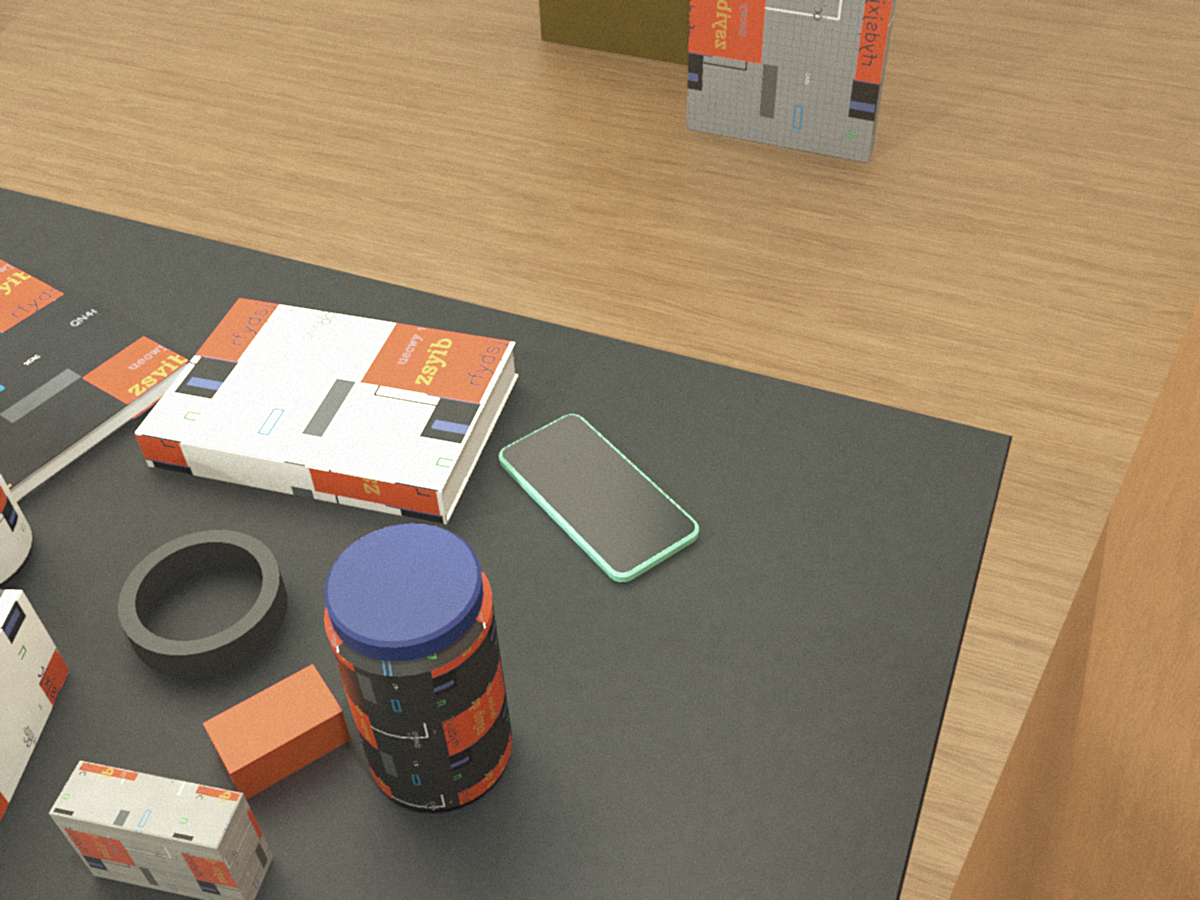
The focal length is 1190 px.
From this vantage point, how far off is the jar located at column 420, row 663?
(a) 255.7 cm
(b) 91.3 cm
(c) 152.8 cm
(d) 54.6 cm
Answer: d
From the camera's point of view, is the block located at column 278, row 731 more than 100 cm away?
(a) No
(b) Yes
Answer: a
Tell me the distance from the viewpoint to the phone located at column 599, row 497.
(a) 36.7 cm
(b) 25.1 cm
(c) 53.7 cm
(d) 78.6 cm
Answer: d
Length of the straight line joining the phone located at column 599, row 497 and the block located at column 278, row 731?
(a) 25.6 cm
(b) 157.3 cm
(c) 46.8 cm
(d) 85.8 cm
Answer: a
